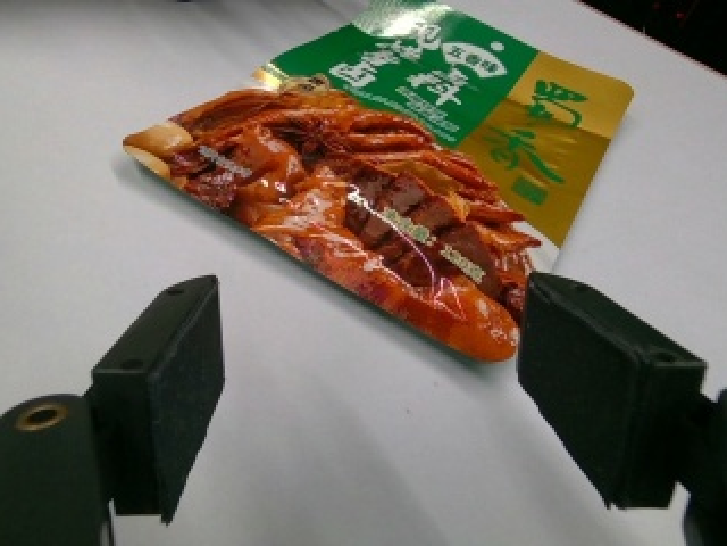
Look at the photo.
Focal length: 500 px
Say how far the packet at (382, 137) is from pixel (73, 356). In inches, please. Leave out the unit. If it isn't there, say "absent".
5.7

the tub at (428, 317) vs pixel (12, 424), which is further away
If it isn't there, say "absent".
absent

Check which of pixel (639, 260) and pixel (121, 199) is farther from the camera.
pixel (639, 260)

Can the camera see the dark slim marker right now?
nope

